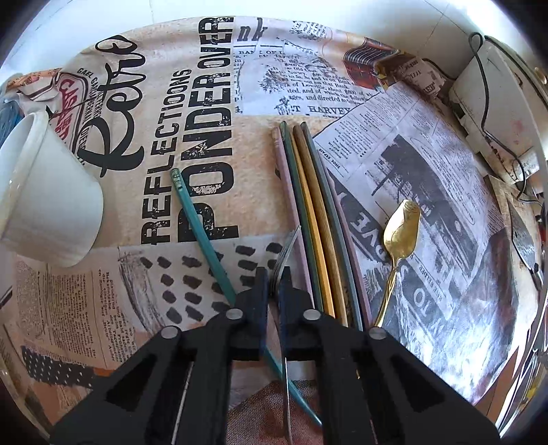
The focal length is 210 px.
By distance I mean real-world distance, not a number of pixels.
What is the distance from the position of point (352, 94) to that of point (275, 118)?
0.371 feet

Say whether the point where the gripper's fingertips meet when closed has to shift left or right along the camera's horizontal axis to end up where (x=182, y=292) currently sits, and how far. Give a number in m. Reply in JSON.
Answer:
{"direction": "left", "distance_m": 0.057}

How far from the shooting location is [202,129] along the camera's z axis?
15.8 centimetres

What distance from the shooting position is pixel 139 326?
103mm

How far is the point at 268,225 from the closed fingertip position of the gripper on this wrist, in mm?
32

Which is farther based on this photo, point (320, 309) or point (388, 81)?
point (388, 81)

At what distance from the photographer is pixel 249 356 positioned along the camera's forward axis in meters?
0.065

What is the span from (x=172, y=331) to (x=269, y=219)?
93 millimetres

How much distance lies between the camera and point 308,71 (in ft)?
0.690

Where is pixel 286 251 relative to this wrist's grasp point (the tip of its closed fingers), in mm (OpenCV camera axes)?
(7, -16, -3)

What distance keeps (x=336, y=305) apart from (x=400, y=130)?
7.89 inches

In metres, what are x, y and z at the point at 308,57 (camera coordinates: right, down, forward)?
(0.046, -0.223, 0.223)

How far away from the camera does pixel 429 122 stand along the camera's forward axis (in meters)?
0.218

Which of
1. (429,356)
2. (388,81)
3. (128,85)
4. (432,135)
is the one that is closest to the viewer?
(429,356)

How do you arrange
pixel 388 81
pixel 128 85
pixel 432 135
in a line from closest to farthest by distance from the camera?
1. pixel 128 85
2. pixel 432 135
3. pixel 388 81

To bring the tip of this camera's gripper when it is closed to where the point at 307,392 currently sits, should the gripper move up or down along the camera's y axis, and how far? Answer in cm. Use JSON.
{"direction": "down", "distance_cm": 7.8}

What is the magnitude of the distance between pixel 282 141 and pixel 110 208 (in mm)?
147

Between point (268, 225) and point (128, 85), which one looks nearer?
point (268, 225)

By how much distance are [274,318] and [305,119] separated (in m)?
0.164

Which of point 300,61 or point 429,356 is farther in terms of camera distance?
point 300,61

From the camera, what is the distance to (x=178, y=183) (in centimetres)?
13.7

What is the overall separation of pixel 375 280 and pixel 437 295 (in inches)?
2.96

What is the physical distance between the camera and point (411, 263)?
142mm

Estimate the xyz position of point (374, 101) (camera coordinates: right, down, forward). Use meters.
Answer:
(0.121, -0.143, 0.204)

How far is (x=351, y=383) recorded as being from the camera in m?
0.043

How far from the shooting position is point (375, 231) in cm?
14.6

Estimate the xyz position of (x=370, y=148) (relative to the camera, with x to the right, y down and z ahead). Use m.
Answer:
(0.090, -0.067, 0.174)
